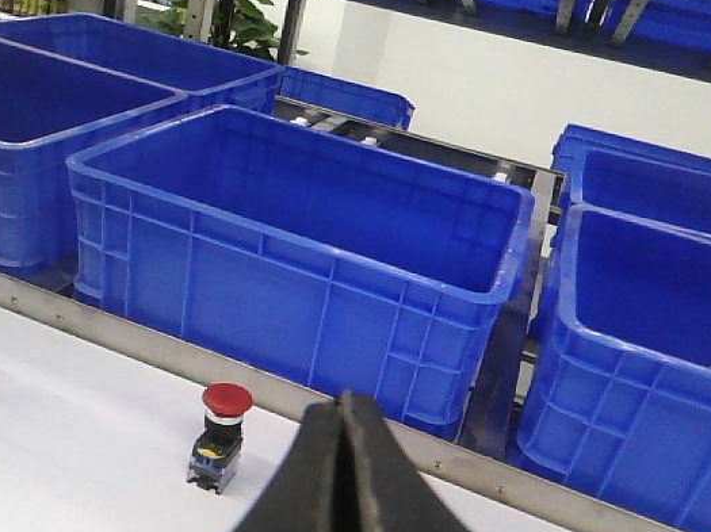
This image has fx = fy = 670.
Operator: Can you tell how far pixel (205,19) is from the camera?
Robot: 1760 millimetres.
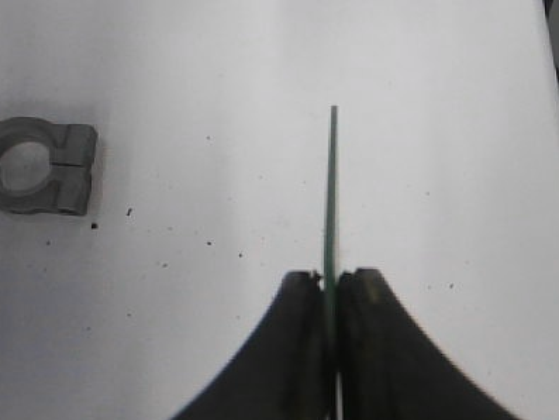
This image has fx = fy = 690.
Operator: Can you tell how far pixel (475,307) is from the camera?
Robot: 291 millimetres.
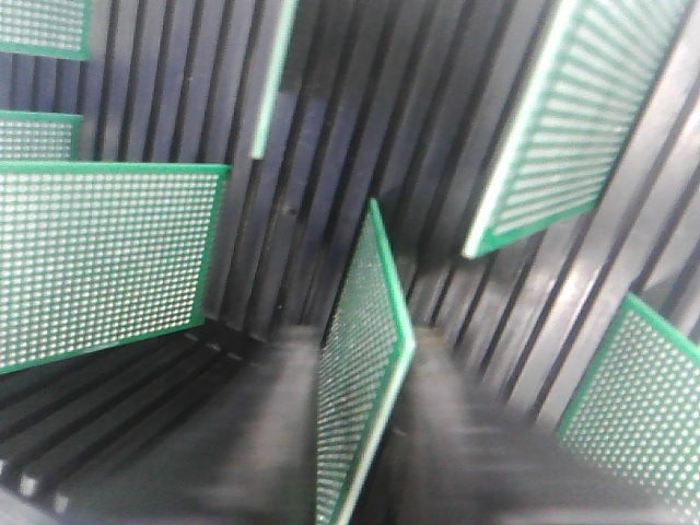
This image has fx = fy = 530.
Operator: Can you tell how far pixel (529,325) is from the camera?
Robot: 155 millimetres.
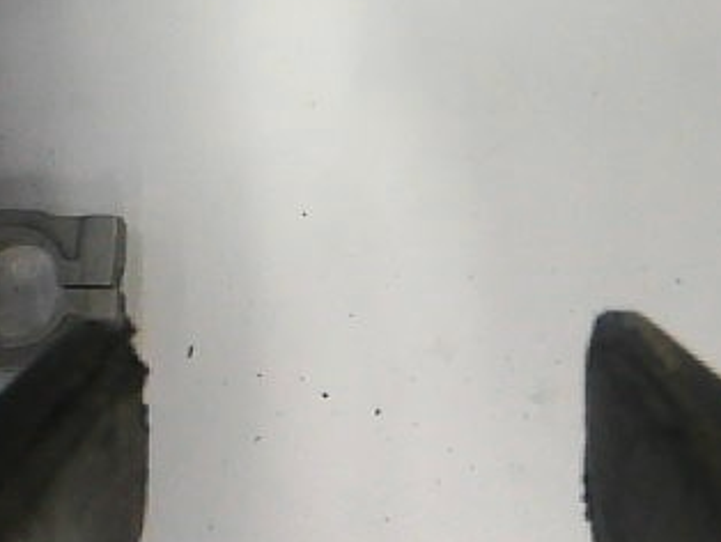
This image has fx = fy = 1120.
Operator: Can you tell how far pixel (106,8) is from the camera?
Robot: 314 millimetres.
